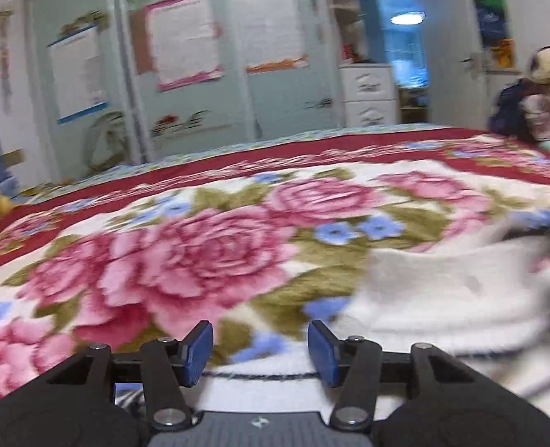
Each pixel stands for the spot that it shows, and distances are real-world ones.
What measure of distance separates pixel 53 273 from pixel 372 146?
2.486 ft

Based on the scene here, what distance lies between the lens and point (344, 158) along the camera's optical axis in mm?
679

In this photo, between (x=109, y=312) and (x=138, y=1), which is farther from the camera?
(x=138, y=1)

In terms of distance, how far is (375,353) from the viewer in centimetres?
8.9

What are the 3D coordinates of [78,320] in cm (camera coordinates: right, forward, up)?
(-19.2, 24.7, -9.1)

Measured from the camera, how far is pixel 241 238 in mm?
366

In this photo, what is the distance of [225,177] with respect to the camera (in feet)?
2.10

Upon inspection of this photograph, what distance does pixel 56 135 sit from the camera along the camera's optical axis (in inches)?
69.18

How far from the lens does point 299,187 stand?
0.52 metres

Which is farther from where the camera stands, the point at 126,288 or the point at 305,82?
the point at 305,82

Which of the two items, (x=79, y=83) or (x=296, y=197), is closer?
(x=296, y=197)

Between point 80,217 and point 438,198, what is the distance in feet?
2.26

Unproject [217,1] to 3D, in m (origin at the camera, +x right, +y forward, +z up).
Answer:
(-0.347, 1.596, 1.458)

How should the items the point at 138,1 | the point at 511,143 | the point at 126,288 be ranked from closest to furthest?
the point at 126,288, the point at 511,143, the point at 138,1

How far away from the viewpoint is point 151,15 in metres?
1.57

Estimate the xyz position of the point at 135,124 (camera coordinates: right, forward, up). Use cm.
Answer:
(-91.6, 183.9, 67.9)

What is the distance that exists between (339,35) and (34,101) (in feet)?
7.19

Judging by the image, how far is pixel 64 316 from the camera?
25.4 centimetres

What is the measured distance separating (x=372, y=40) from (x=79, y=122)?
101.05 inches

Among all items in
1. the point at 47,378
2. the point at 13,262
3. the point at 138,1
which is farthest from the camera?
the point at 138,1

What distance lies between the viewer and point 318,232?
1.175 feet

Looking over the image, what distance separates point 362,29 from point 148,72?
178.7 cm

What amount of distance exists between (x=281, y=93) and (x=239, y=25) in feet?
1.77
